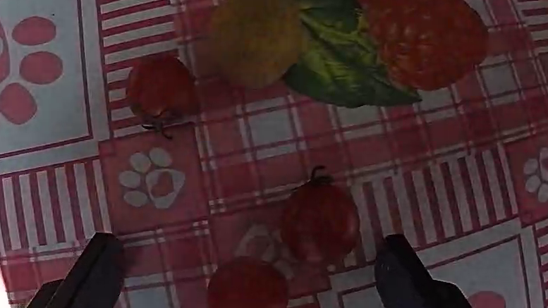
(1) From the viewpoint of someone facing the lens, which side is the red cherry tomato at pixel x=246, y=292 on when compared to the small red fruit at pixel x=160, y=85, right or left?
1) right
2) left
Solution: 2
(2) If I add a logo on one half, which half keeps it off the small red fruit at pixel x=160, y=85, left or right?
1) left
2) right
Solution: 2
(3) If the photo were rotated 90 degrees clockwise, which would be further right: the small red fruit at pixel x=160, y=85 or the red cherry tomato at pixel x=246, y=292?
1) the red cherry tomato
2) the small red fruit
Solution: 2
